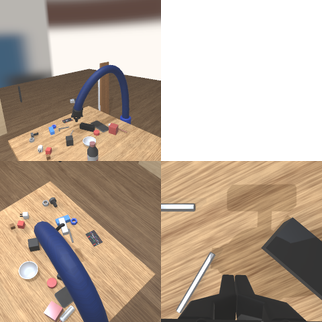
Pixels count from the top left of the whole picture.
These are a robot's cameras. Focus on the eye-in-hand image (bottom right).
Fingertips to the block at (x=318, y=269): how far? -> about 9.3 cm
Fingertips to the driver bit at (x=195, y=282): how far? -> about 9.5 cm
